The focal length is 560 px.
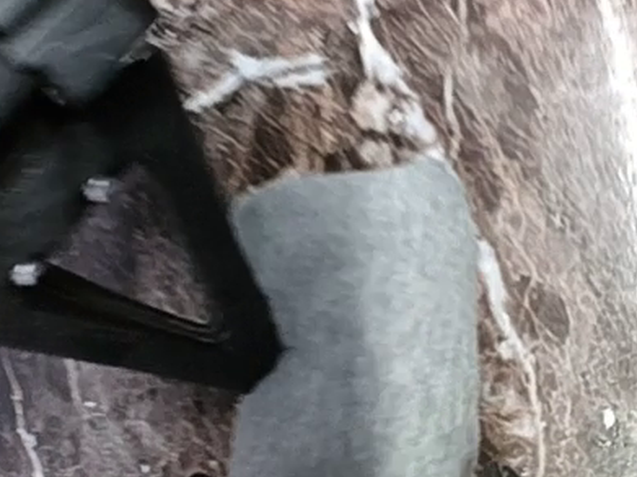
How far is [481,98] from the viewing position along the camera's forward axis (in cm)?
14.1

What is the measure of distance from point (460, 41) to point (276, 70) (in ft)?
0.178

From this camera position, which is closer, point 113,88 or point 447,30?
point 113,88

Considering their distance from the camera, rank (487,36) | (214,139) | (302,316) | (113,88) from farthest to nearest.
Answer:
(214,139) > (487,36) > (302,316) > (113,88)

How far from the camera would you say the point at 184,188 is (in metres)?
0.103

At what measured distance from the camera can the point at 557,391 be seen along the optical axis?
0.424ft

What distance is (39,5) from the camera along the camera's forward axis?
6.1 centimetres

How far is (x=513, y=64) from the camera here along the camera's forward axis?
13.9cm

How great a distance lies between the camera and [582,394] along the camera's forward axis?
12.7cm

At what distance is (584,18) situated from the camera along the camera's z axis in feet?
0.438

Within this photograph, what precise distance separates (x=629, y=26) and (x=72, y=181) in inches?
5.60

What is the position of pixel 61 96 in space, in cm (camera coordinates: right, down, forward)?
(-3.6, -1.9, 7.1)

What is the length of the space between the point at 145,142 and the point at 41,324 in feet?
0.128

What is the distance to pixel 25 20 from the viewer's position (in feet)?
0.200

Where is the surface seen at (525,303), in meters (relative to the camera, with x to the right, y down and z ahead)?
(0.052, 0.017, 0.134)

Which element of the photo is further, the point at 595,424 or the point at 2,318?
the point at 595,424

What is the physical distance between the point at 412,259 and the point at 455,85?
59 mm

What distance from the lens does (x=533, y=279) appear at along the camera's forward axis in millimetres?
133

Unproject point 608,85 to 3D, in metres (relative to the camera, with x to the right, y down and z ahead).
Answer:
(0.077, -0.040, 0.131)

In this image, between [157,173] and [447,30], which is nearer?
[157,173]

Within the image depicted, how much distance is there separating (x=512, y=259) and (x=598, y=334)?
0.098 feet

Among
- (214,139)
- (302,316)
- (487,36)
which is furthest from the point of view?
(214,139)

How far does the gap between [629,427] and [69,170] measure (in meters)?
0.139
